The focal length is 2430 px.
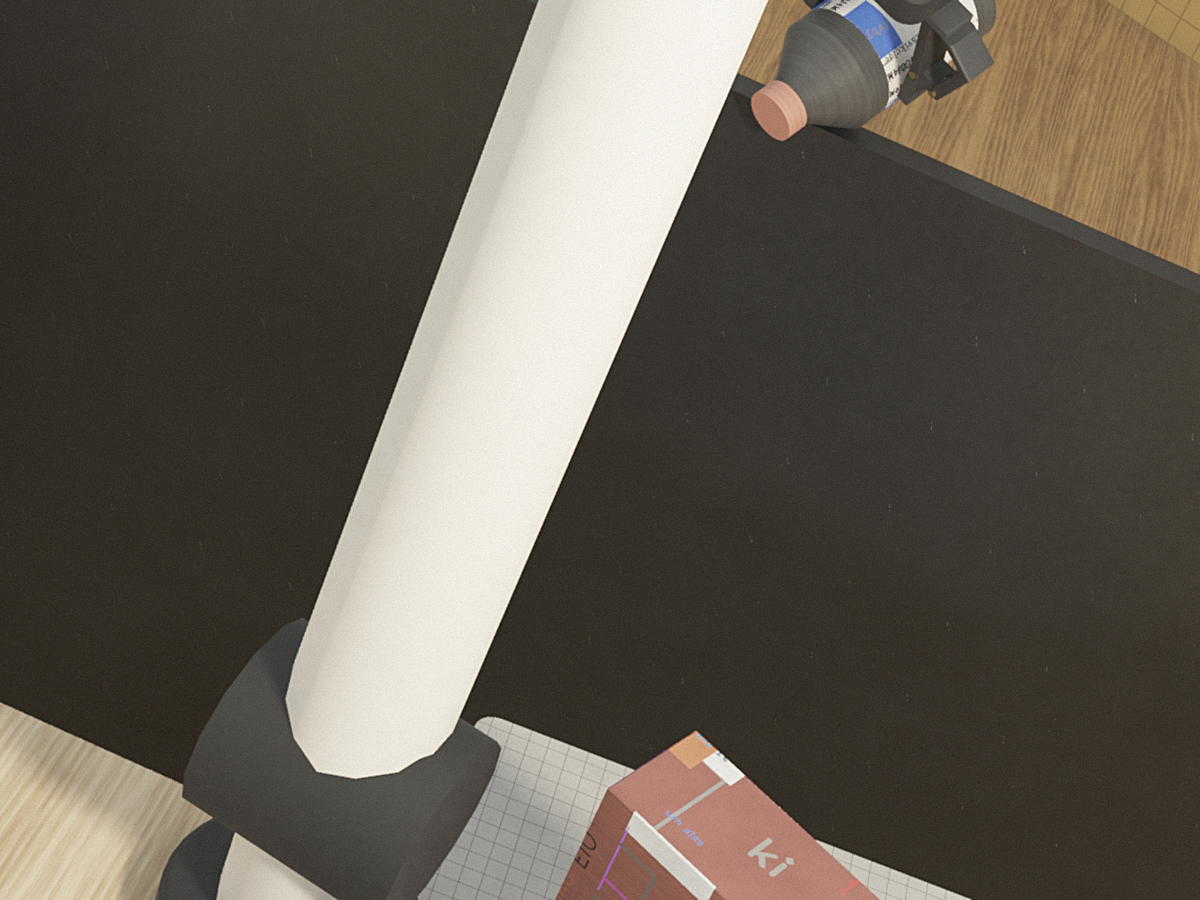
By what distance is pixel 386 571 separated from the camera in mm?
1040

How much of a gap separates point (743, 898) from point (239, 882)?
10.25 inches

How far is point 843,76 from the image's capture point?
1.310 m

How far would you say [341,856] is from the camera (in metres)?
1.108

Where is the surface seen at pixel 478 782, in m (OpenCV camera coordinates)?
(-0.058, 0.158, 1.160)

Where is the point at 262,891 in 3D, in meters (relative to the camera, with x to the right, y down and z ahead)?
(-0.162, 0.211, 1.165)

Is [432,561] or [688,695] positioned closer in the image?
[432,561]

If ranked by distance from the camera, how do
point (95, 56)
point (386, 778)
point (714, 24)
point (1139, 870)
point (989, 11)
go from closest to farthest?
point (714, 24) < point (386, 778) < point (989, 11) < point (95, 56) < point (1139, 870)

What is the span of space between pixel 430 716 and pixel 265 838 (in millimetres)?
106

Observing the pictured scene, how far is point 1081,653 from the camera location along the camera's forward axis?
4.941 ft

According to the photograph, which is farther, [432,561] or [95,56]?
[95,56]

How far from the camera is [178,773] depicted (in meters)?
1.803

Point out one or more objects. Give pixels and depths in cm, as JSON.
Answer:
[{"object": "bottle", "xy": [844, 66], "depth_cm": 130.9}]

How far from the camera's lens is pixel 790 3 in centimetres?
360.8

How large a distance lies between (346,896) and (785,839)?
0.669ft

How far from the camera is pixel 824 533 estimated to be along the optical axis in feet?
4.949

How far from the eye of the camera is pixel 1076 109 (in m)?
3.636

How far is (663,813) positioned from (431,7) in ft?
1.686
